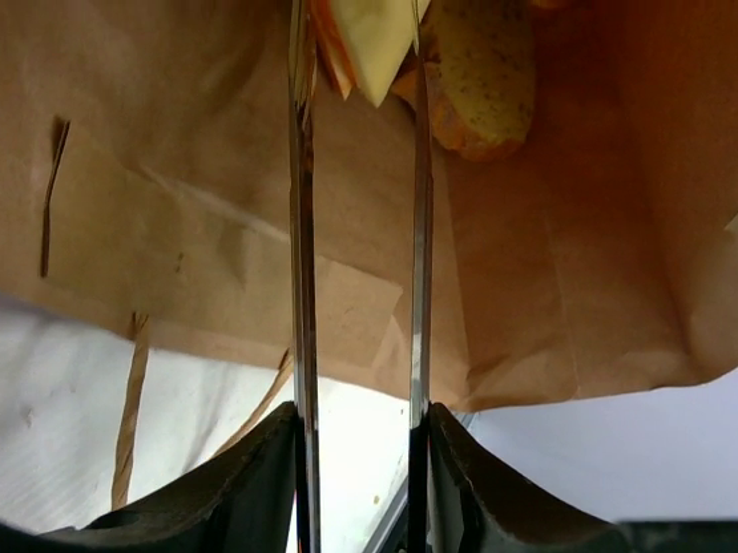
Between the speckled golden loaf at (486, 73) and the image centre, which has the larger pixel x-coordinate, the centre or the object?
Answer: The object
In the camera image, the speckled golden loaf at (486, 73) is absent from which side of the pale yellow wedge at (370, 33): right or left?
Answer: Left
